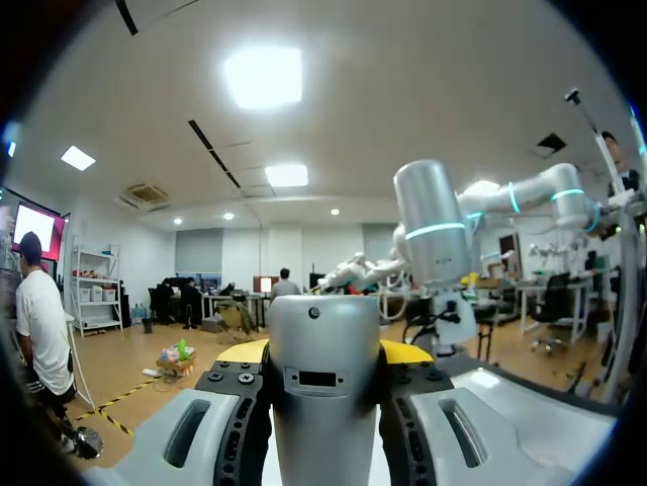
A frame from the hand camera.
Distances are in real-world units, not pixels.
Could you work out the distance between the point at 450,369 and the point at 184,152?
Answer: 10.2 ft
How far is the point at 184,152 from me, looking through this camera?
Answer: 6.7 ft
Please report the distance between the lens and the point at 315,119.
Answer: 6.3 ft
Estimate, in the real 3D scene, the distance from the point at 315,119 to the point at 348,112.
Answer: 1.1 ft
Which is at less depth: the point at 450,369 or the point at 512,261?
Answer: the point at 450,369
